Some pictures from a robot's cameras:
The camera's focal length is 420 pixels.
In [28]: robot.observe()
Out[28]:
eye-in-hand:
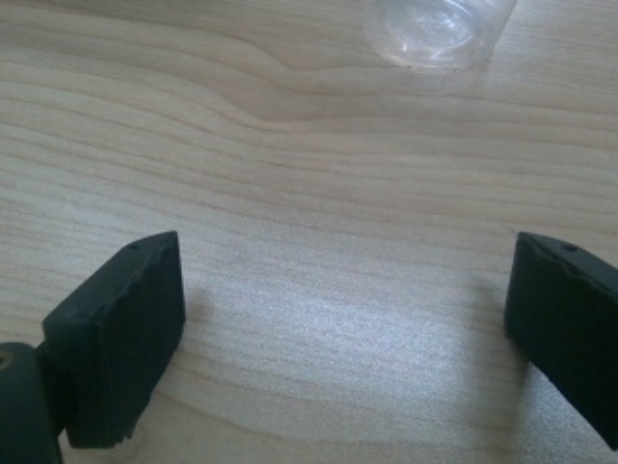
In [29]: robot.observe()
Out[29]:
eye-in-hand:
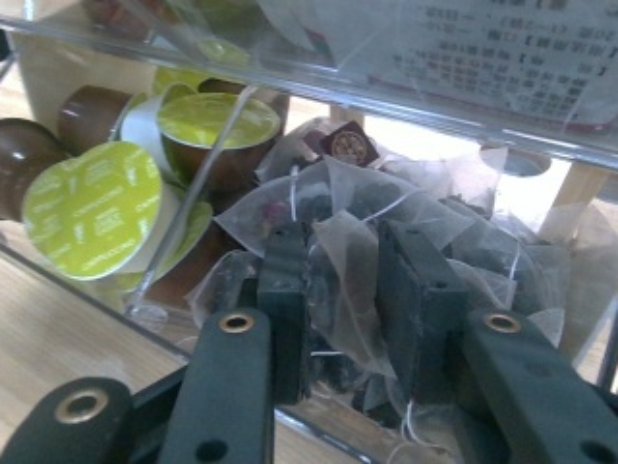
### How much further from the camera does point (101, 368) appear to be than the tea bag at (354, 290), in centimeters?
9 cm

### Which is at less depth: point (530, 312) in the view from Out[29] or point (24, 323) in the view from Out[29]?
point (530, 312) in the view from Out[29]

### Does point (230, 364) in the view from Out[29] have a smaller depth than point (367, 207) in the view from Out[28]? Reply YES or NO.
YES

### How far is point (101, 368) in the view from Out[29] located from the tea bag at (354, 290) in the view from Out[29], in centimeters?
15 cm

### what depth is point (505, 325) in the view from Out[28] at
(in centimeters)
10 cm

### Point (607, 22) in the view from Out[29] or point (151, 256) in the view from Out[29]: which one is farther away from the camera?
point (151, 256) in the view from Out[29]

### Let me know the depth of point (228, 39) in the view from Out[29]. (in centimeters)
13 cm

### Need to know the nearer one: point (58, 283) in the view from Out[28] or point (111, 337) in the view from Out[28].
point (111, 337) in the view from Out[28]

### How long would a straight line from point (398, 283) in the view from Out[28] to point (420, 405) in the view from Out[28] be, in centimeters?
3 cm

